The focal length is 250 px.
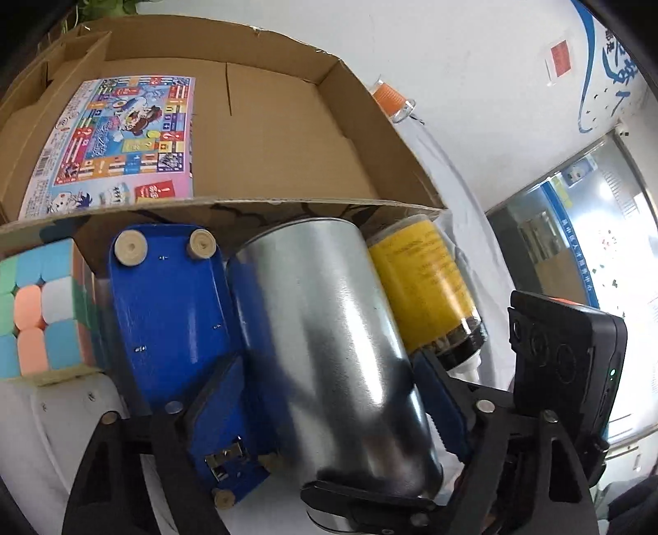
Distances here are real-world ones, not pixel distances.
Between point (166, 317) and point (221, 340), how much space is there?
0.086 ft

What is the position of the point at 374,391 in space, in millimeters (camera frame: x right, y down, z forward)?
(18, 46, 92)

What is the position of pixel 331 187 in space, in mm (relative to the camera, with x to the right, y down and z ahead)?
(3, -90, 254)

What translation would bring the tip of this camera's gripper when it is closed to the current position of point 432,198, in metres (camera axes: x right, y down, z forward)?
(0.107, -0.112, 0.106)

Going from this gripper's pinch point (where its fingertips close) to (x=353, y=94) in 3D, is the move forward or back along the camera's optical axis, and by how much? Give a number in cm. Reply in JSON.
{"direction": "forward", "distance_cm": 16.4}

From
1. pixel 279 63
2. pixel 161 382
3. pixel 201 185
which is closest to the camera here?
pixel 161 382

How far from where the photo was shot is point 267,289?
105 mm

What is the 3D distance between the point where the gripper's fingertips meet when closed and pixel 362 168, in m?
0.239

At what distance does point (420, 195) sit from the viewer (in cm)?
24.8

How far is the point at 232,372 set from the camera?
90 millimetres

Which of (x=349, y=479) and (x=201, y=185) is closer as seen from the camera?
(x=349, y=479)

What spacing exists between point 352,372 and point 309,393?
1.9 cm

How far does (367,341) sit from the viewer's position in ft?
0.327

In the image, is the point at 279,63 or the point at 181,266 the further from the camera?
the point at 279,63

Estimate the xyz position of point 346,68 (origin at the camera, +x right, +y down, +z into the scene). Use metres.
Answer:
(0.028, -0.320, 0.297)

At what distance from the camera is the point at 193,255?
0.332ft

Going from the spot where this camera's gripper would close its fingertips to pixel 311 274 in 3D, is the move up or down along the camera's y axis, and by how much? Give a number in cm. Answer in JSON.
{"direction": "up", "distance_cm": 3.5}

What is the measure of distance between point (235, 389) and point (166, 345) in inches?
1.32

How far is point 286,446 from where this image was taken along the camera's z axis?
91 millimetres

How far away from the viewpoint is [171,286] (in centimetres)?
9.2

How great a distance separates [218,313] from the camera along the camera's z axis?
104mm

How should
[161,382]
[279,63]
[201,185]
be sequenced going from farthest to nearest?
[279,63] → [201,185] → [161,382]

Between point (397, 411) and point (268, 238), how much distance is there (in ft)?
0.304

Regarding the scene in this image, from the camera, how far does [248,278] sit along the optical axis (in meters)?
0.110

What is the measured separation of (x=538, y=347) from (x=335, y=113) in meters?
0.370

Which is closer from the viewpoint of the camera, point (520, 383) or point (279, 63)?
point (520, 383)

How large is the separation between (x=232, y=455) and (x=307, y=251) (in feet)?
0.317
